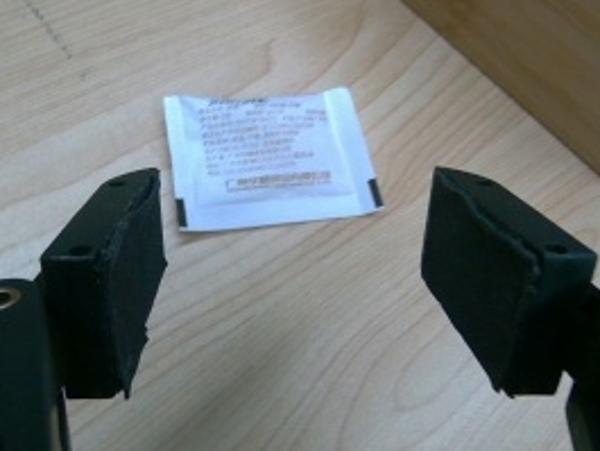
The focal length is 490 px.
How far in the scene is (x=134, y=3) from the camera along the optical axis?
0.615 feet

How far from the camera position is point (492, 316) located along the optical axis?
86 millimetres

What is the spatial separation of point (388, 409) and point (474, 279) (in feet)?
0.21

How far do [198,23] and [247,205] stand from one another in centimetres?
8.2

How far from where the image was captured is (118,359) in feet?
0.25

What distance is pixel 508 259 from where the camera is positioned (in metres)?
0.08

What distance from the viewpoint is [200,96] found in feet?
0.57

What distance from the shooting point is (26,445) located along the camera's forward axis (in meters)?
0.05

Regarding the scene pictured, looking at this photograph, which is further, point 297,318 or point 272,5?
point 272,5

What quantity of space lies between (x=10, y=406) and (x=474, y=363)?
133 mm

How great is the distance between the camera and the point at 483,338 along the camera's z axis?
8.9 cm

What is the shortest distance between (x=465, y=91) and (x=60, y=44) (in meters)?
0.16

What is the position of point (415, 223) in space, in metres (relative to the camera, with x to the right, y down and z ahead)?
(0.039, -0.001, 0.170)

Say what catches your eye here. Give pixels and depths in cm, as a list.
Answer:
- white sachet (270, 157): 16.7 cm

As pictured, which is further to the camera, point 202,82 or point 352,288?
point 202,82

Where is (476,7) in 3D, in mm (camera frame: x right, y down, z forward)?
(70, -86, 199)

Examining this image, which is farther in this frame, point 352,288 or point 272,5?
point 272,5

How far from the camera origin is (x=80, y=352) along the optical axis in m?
0.07
